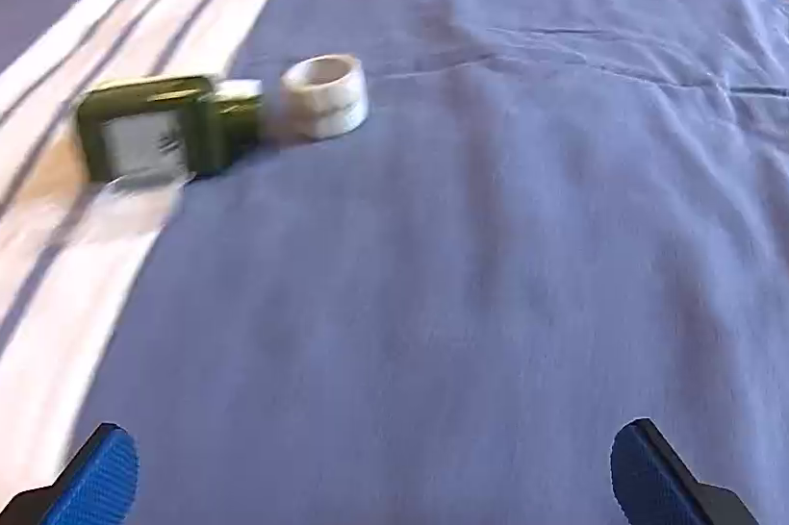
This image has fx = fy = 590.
How wide is the tape roll at (324,87) where the fingers would close on it, in millimetres?
35
Estimate how far the tape roll at (324,87) lies from the bottle at (142,131) in the physical scene. [millimetres]
77
